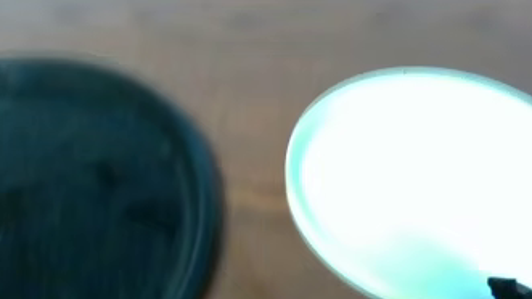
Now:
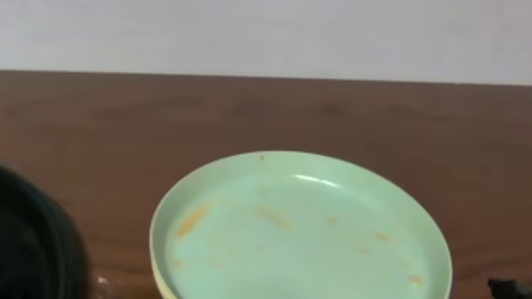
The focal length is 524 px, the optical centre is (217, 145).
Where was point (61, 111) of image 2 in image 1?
[190, 16]
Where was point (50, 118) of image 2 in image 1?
[179, 23]
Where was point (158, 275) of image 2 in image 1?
[292, 197]
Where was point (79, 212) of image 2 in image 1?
[213, 127]
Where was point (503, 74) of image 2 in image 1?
out of view
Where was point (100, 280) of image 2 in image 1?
[236, 198]
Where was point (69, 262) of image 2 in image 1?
[208, 181]
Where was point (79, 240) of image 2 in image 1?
[214, 156]
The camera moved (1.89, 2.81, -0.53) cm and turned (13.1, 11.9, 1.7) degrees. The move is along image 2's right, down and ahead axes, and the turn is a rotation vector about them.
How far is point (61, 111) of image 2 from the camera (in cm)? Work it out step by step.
In image 1: (190, 16)
Lens distortion: small
With the camera's turn undone = (190, 16) rotated by (-13.1, -11.9, -1.7) degrees = (78, 139)
Shift in y = 139 − 111 = 28 px
Pixels from centre = 139 − 145 = -6 px
Depth = (focal length × move down − pixels from centre × move ahead) ÷ shift = (524 × 2.81 − (-6) × (-0.53)) ÷ 28 = (1472.44 − 3.18) ÷ 28 = 1469.26 ÷ 28 = 52.5 cm
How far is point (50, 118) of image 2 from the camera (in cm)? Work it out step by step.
In image 1: (179, 23)
Lens distortion: small
With the camera's turn undone = (179, 23) rotated by (-13.1, -11.9, -1.7) degrees = (66, 146)
Shift in y = 146 − 118 = 28 px
Pixels from centre = 146 − 145 = 1 px
Depth = (focal length × move down − pixels from centre × move ahead) ÷ shift = (524 × 2.81 − 1 × (-0.53)) ÷ 28 = (1472.44 − (-0.53)) ÷ 28 = 1472.97 ÷ 28 = 52.6 cm
